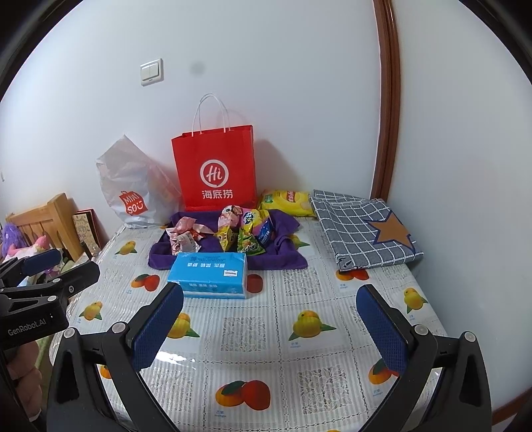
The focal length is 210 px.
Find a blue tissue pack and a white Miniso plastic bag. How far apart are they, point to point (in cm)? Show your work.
Blue tissue pack: at (205, 275), depth ≈ 36.8 cm
White Miniso plastic bag: at (139, 192), depth ≈ 51.8 cm
Gap in the image plane ≈ 33.2 cm
Depth gap = 51.8 − 36.8 = 15.0 cm
Total distance = √(gap in the image plane² + depth gap²) = √(33.2² + 15.0²) = 36.4 cm
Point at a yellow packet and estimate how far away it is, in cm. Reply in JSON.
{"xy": [292, 203], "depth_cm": 63.9}
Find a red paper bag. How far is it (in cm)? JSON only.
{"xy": [215, 161], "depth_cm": 53.1}
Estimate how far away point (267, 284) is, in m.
0.421
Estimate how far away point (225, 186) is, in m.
0.573
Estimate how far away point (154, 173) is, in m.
0.541
